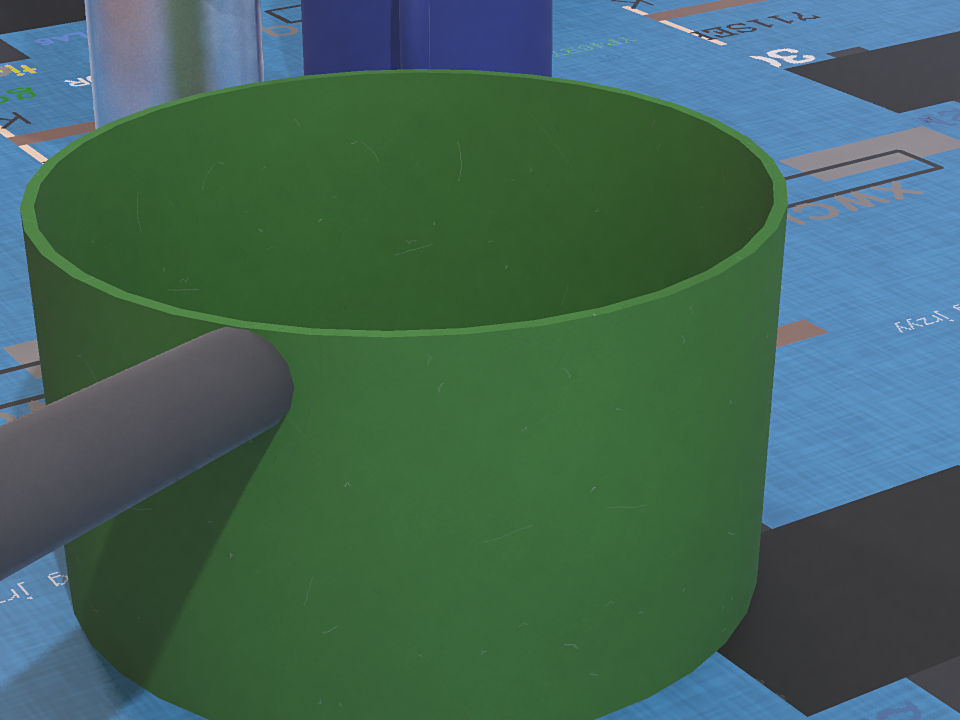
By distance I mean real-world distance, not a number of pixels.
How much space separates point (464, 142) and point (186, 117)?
7.4cm

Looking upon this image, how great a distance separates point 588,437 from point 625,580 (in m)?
0.038

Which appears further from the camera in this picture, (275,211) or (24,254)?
(24,254)

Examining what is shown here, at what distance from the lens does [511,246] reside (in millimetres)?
584

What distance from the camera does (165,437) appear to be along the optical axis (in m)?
0.379

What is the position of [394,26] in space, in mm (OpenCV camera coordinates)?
(-30, -115, 765)

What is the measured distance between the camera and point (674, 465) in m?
0.456

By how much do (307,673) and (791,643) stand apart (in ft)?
0.372

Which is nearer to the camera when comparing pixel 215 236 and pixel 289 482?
pixel 289 482

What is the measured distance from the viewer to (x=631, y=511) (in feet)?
1.484

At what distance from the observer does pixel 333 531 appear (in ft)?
1.438

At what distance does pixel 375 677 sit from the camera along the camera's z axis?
0.453 m

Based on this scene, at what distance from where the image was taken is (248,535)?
17.48 inches

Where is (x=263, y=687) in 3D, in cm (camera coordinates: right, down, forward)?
(-4.5, 6.8, 46.0)

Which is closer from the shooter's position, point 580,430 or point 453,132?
point 580,430

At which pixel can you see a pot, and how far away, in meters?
[401,452], 0.429 meters

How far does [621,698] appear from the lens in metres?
0.472

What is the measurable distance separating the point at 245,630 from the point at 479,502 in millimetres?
59
